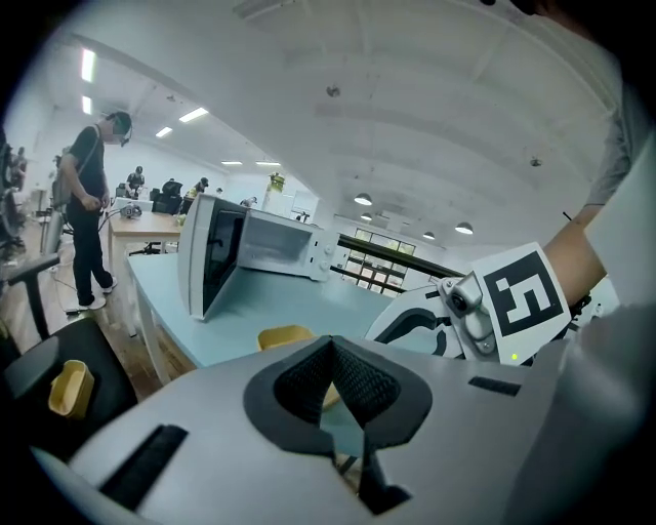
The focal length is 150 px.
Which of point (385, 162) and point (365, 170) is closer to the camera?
point (385, 162)

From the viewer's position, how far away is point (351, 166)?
4.09m

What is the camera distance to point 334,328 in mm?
413

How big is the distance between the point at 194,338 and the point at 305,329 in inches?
8.73

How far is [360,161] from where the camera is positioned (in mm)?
3804

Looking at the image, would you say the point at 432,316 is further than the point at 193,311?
No

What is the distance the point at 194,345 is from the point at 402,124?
3948 millimetres

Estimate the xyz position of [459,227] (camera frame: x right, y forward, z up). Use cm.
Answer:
(357.1, 343.7, 91.7)

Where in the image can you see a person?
[92,215]

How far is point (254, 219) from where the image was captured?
0.58 m

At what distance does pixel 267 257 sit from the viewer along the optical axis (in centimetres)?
68.7

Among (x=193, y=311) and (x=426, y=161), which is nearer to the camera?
(x=193, y=311)

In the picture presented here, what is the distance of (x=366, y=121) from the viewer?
2516 mm

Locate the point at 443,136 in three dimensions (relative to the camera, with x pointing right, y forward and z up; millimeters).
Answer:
(2298, 2173, 2493)

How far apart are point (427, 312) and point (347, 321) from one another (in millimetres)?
363

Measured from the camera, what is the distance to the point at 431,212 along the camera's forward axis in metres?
4.89

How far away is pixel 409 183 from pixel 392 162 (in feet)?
3.04

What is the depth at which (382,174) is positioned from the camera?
13.374 ft
